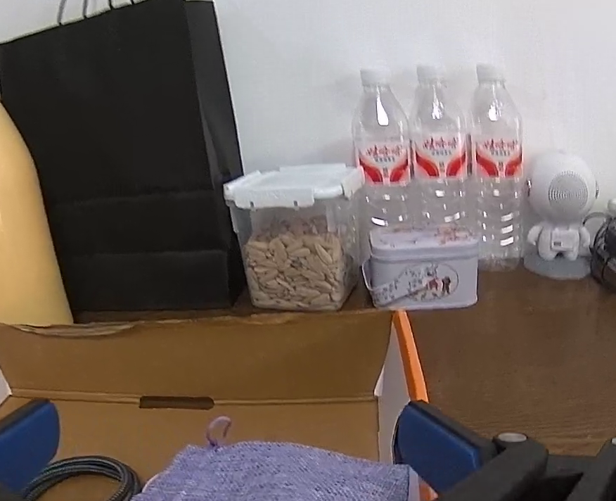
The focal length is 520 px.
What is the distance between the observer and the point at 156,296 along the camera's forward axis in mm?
549

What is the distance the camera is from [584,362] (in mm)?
377

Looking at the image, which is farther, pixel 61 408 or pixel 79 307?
pixel 79 307

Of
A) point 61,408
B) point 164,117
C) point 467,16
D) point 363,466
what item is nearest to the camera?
point 363,466

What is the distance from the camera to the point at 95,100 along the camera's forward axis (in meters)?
0.500

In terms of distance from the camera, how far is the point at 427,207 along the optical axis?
54.9cm

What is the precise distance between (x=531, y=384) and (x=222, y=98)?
40.6 cm

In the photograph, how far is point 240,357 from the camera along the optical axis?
356mm

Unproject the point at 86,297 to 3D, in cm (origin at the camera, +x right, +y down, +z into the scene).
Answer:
(-25.6, 5.4, 56.6)

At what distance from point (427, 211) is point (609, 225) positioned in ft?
0.733

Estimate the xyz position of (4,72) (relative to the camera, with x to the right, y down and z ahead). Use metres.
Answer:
(-0.340, -0.212, 0.504)

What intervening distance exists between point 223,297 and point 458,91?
0.346 m

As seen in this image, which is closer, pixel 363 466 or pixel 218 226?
pixel 363 466

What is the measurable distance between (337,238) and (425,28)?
0.267 m

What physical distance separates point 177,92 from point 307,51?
17.2 centimetres

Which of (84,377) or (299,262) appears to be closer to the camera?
(84,377)

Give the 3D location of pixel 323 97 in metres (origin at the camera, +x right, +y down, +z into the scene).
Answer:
(0.020, -0.174, 0.582)

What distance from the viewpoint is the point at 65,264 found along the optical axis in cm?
55.7

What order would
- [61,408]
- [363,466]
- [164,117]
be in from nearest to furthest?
[363,466] → [61,408] → [164,117]

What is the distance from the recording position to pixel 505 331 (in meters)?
0.441

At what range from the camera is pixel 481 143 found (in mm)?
529

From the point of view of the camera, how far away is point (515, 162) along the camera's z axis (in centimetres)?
52.3

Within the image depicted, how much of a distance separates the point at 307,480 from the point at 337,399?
138 millimetres
